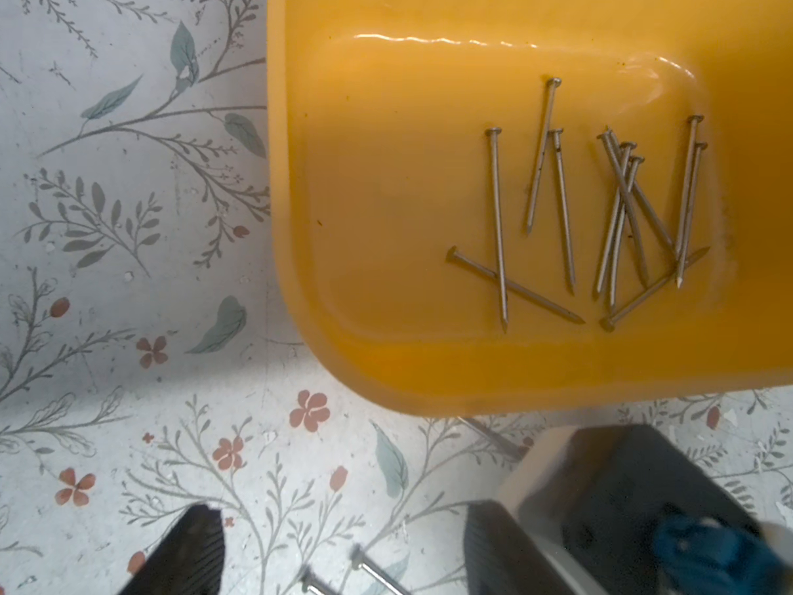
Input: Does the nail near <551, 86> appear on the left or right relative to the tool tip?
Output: Right
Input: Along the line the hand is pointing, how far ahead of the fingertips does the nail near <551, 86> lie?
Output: About 16.8 centimetres
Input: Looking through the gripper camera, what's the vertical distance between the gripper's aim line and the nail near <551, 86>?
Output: 6.8 centimetres up
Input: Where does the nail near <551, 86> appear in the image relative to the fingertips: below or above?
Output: Above
